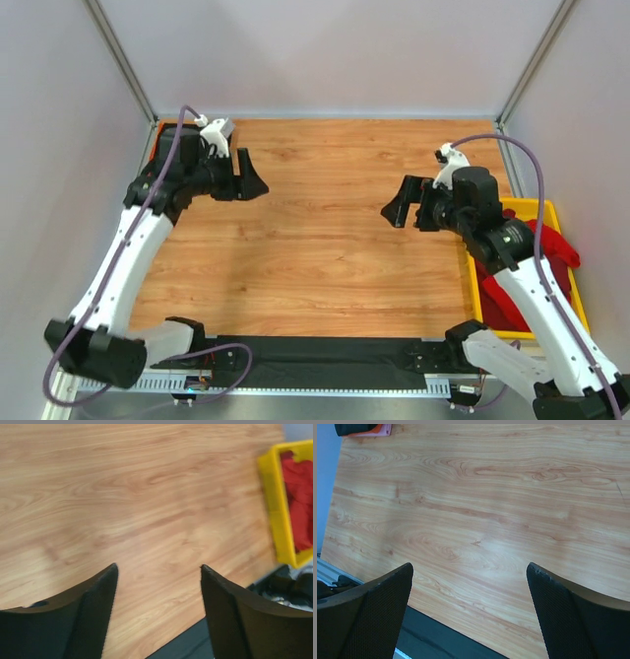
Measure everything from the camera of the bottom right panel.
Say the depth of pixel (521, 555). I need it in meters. 0.371
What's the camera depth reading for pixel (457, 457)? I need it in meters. 0.446
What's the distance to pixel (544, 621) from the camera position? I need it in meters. 0.115
